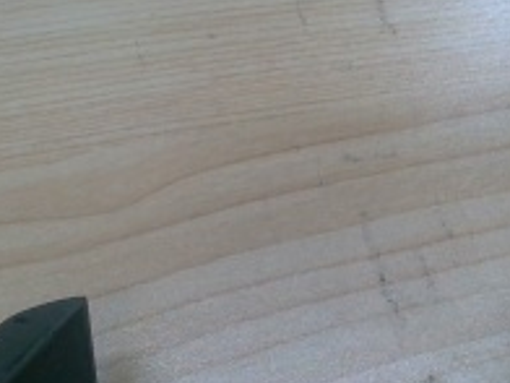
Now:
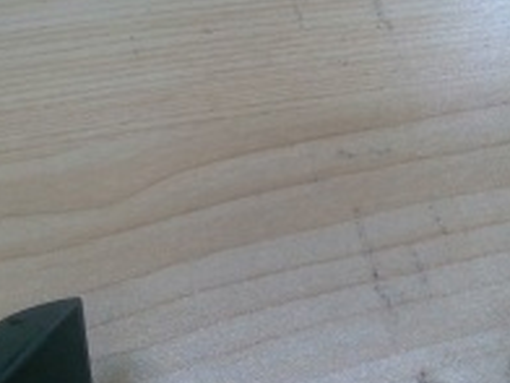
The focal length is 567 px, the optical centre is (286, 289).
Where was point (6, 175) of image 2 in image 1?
[12, 181]
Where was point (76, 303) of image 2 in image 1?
[82, 303]
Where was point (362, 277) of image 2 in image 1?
[370, 281]
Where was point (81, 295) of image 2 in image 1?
[88, 298]
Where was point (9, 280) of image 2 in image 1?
[15, 286]
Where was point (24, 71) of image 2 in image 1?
[29, 76]
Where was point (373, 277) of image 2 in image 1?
[380, 281]
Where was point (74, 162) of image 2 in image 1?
[79, 168]
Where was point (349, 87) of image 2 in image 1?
[354, 91]
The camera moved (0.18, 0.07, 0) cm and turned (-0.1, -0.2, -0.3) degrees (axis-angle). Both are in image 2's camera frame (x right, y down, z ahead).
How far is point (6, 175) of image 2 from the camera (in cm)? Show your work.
Match in image 1: (12, 181)
Lens distortion: small
With the camera's turn undone = (12, 181) rotated by (0.1, 0.2, 0.3) degrees = (15, 179)
Disparity in x = 15 − 6 = 9 px, too small to triangulate
Depth by eye ≈ 12.6 cm
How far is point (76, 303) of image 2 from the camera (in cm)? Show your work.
Match in image 1: (82, 303)
Lens distortion: small
With the camera's turn undone = (82, 303) rotated by (0.1, 0.2, 0.3) degrees = (84, 301)
Disparity in x = 84 − 76 = 8 px, too small to triangulate
Depth by eye ≈ 8.5 cm
